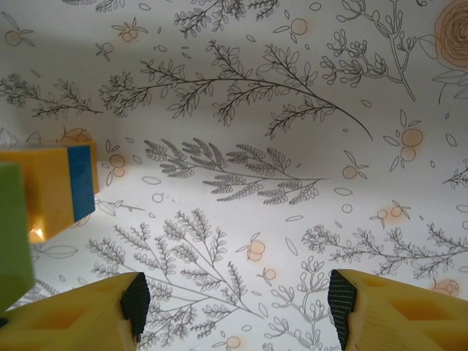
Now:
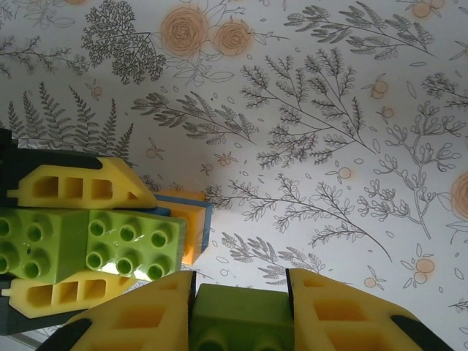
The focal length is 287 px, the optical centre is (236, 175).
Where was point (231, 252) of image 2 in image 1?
[162, 167]
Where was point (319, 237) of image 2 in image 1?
[277, 123]
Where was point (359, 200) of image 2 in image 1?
[323, 63]
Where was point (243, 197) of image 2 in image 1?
[165, 83]
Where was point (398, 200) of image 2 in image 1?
[371, 55]
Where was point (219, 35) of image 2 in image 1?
out of view
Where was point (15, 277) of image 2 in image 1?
out of view
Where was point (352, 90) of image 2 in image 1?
out of view
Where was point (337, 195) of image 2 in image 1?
[293, 60]
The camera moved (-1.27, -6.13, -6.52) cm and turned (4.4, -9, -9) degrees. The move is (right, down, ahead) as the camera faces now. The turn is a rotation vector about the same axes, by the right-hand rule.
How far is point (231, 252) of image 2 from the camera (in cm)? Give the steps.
In image 1: (162, 167)
Lens distortion: small
Without the rotation = (162, 167) rotated by (-4.4, 9, 9) degrees = (209, 181)
Disparity in y = 181 - 252 = -71 px
Pixels from centre = 181 - 175 = 6 px
Depth = (focal length * move down - pixels from centre * move ahead) / disparity = (287 * (-6.13) - 6 * (-6.52)) / (-71) = (-1759.31 - (-39.12)) / (-71) = -1720.19 / (-71) = 24.2 cm
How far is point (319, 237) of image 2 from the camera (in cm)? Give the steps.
In image 1: (277, 123)
Lens distortion: small
Without the rotation = (277, 123) rotated by (-4.4, 9, 9) degrees = (330, 155)
Disparity in y = 155 - 237 = -82 px
Pixels from centre = 155 - 175 = -20 px
Depth = (focal length * move down - pixels from centre * move ahead) / disparity = (287 * (-6.13) - (-20) * (-6.52)) / (-82) = (-1759.31 - 130.4) / (-82) = -1889.71 / (-82) = 23.0 cm
